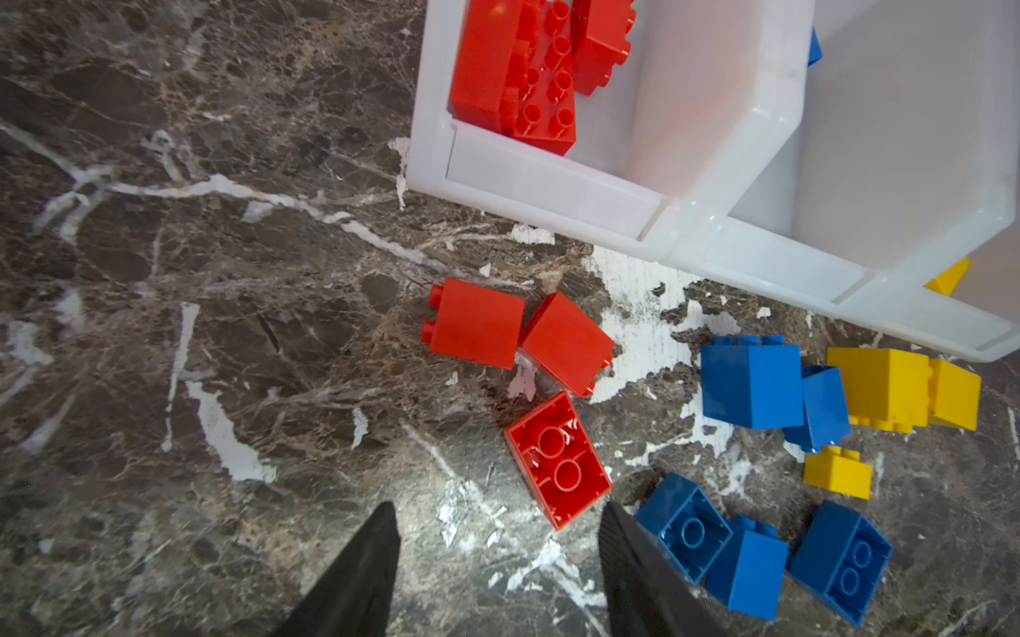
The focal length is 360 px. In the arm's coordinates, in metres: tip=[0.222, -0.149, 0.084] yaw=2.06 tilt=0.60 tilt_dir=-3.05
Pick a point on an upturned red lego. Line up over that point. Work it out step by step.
Upturned red lego: pixel (558, 458)
Where the gripper would land: (452, 446)
Gap right in the picture ≈ 0.045 m
Gap up in the picture ≈ -0.003 m
Picture right, in the arm's axes = (cos(yaw), sin(yaw)) = (cos(2.06), sin(2.06)) = (-0.470, 0.883)
Picture up, in the arm's axes = (-sin(yaw), cos(yaw)) = (-0.883, -0.470)
Move = gap right * picture right + gap up * picture up = 0.045 * (-0.470, 0.883) + (-0.003) * (-0.883, -0.470) = (-0.019, 0.041) m
Target = tip + move = (0.222, -0.149) + (-0.019, 0.041) = (0.203, -0.108) m
Distance to move = sqrt((-0.019)^2 + 0.041^2) = 0.045 m
Lined up before moving (within 0.02 m)? 0.045 >= 0.02, so no
